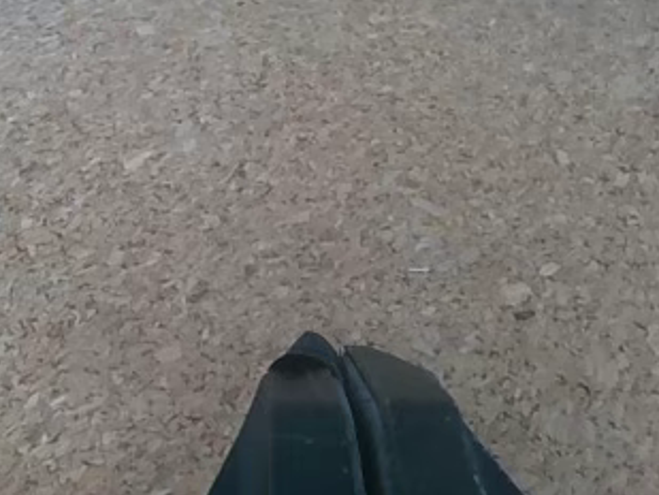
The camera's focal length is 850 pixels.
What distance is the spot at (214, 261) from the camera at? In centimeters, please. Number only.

12.2

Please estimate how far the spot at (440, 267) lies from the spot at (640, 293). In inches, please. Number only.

1.1

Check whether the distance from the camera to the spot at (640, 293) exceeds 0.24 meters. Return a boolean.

false

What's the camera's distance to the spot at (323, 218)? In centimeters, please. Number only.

12.8

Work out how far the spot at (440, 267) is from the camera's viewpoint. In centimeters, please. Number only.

12.4

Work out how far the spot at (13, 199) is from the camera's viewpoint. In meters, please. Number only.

0.128

